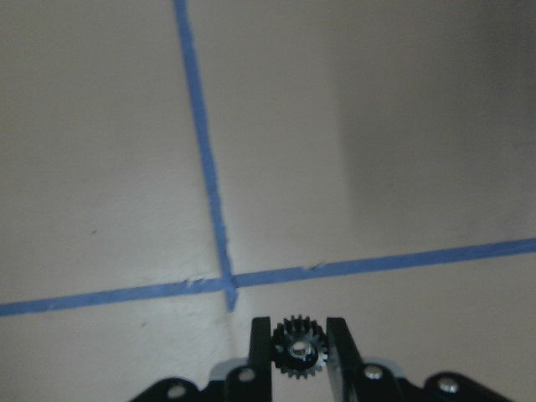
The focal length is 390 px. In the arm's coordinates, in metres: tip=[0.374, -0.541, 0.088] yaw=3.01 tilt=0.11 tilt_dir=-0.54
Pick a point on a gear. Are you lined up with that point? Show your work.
Gear: at (298, 339)
Going straight down, the gripper lands at: (298, 341)
Offset right in the picture ≈ 0.000 m
Offset up in the picture ≈ 0.004 m
Picture right, in the arm's axes = (cos(yaw), sin(yaw)) = (cos(3.01), sin(3.01)) = (-0.991, 0.131)
Picture up, in the arm's axes = (-sin(yaw), cos(yaw)) = (-0.131, -0.991)
Move = offset right × picture right + offset up × picture up = 0.000 × (-0.991, 0.131) + 0.004 × (-0.131, -0.991) = (-0.001, -0.004) m
Goal = tip + move = (0.374, -0.541) + (-0.001, -0.004) = (0.373, -0.545) m
Length of the move = √((-0.001)² + (-0.004)²) = 0.004 m
Lined up (within 0.02 m)? 0.004 < 0.02, so yes
